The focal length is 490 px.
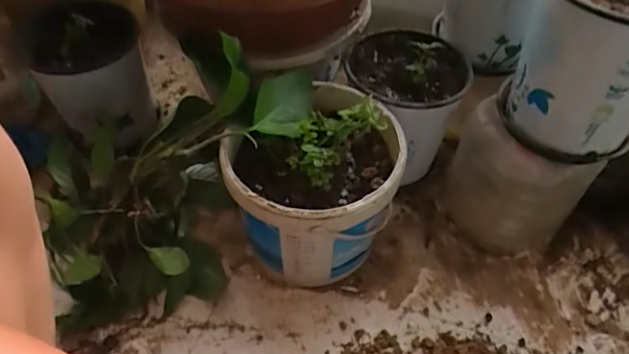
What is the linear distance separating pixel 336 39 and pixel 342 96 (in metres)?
0.08

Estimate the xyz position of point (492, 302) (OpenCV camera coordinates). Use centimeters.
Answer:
(22.4, 15.7, 62.2)

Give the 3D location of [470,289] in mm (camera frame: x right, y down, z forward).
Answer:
(200, 143, 632)

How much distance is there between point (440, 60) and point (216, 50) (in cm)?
28.0

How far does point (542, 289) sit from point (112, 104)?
62.6 centimetres

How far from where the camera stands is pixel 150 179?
61.5cm

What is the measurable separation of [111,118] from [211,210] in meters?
0.19

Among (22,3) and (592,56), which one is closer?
(592,56)

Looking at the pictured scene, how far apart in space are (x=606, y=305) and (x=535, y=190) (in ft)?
0.61

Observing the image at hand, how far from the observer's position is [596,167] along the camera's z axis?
1.838 ft

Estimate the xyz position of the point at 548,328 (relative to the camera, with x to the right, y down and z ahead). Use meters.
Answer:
(0.286, 0.185, 0.603)

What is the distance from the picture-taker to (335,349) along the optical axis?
0.59 m

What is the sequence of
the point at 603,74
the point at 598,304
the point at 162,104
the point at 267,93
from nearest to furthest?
the point at 603,74
the point at 267,93
the point at 598,304
the point at 162,104

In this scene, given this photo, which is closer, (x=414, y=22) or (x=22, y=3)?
(x=22, y=3)

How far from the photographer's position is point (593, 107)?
1.526 ft

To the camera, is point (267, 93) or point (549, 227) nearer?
point (267, 93)

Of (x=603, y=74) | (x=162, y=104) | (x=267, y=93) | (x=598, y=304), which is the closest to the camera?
(x=603, y=74)

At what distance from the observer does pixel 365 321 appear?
1.992 ft

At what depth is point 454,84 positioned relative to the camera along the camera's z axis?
625 mm

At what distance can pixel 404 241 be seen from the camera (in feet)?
2.22

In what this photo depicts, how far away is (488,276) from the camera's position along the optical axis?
2.122ft

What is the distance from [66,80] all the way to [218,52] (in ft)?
0.68

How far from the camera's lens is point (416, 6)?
0.87 meters
